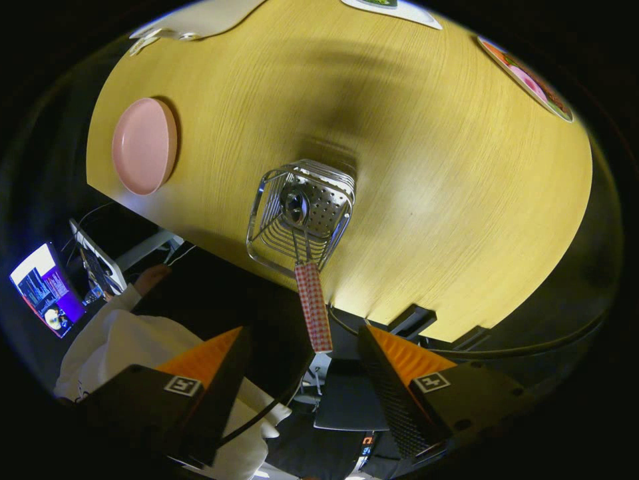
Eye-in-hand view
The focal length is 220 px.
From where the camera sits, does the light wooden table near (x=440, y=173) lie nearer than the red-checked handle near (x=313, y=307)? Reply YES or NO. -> NO
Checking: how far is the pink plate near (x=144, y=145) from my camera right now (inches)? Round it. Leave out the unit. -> 10
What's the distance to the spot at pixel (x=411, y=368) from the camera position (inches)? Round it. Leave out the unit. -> 3
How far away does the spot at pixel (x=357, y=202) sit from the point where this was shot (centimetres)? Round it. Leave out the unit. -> 25
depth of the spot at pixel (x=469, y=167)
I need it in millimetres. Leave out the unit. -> 198
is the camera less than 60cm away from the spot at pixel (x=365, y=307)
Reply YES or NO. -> YES
